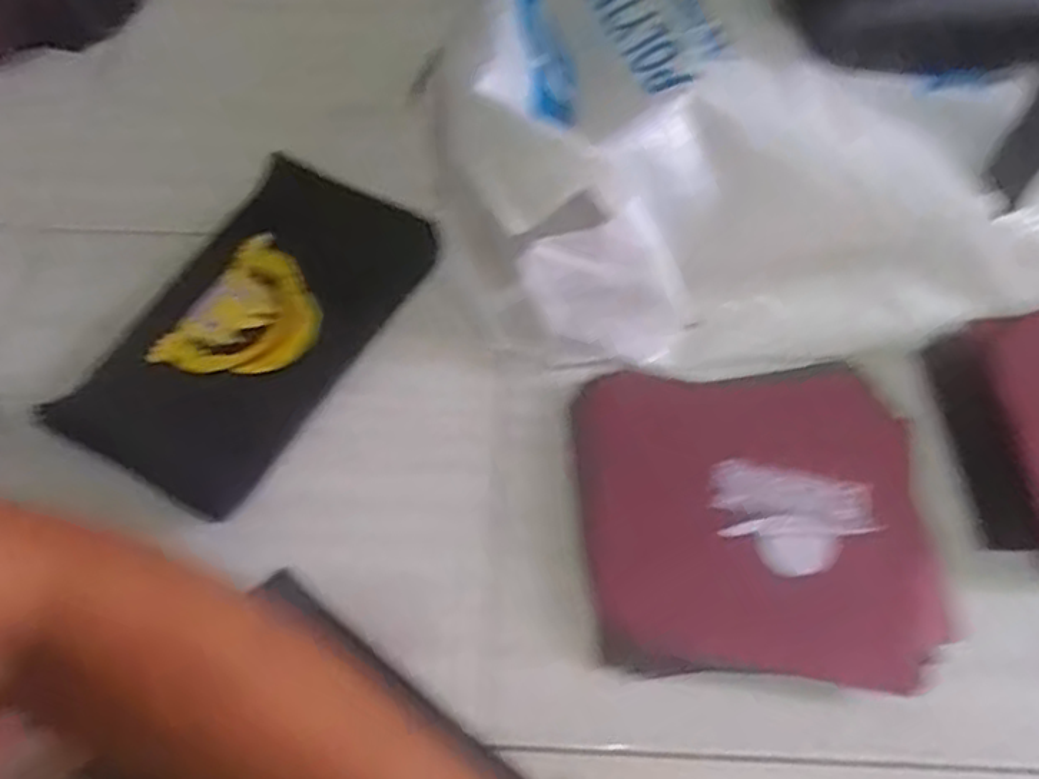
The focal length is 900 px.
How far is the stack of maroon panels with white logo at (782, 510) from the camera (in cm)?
62.7
